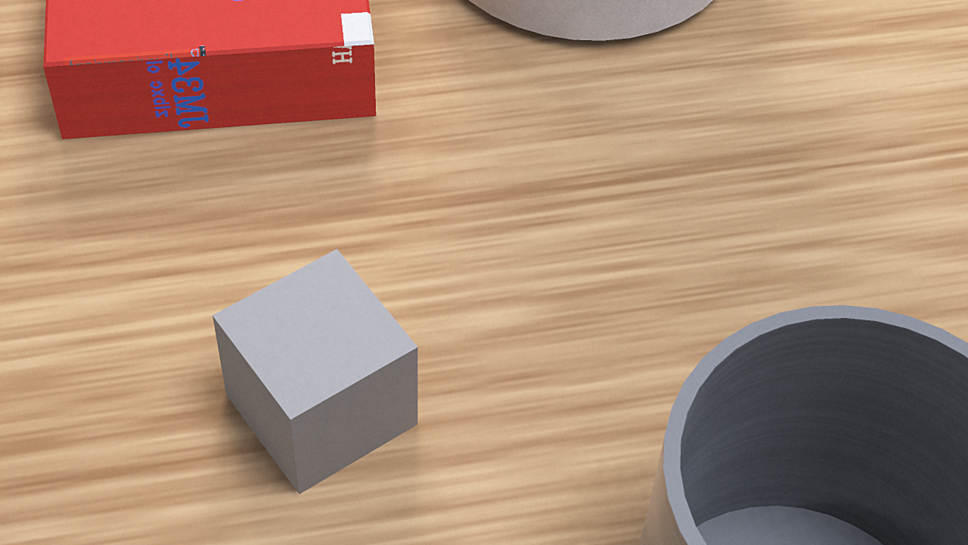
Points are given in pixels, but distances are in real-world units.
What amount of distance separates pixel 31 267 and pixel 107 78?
2.03 inches

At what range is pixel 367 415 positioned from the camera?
374 millimetres

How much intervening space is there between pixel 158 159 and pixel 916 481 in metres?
0.21

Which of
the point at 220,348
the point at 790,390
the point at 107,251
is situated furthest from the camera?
the point at 107,251

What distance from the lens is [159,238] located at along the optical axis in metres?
0.42

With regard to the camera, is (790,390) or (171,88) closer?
(790,390)

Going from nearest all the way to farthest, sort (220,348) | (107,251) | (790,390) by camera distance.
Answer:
(790,390), (220,348), (107,251)

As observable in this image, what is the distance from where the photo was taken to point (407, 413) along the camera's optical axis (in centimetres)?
38.6

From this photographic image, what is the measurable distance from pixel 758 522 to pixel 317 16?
170 millimetres

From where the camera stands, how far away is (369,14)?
432mm

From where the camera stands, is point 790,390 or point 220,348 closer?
point 790,390

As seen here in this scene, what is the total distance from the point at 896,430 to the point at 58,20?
231 mm

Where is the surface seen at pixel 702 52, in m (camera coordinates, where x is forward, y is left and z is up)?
(0.467, -0.061, 0.061)

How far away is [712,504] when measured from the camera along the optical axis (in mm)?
370

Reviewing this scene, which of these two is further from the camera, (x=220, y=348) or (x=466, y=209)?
(x=466, y=209)

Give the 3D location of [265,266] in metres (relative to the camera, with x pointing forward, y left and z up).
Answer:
(0.419, 0.055, 0.001)

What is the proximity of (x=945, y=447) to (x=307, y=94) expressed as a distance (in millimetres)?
191

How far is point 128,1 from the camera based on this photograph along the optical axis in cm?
43.1

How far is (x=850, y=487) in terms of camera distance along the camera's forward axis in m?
0.37

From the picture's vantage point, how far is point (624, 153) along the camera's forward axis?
444 mm

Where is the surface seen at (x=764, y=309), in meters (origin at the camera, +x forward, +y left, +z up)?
(0.416, -0.070, -0.009)

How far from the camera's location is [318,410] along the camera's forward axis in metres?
0.36

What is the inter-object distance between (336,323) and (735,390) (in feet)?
0.30
